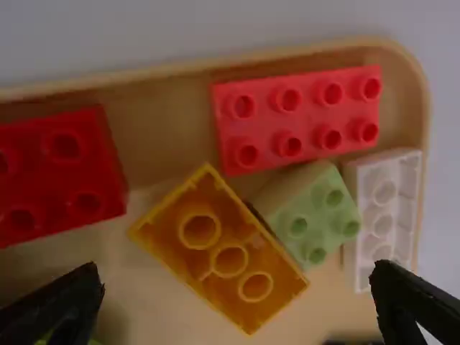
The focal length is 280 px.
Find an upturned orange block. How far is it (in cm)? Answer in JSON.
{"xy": [223, 248], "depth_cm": 9.4}
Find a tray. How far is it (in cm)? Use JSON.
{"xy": [166, 108], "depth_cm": 9.7}
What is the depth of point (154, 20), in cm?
9.1
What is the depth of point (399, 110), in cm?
12.3
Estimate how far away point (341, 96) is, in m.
0.103
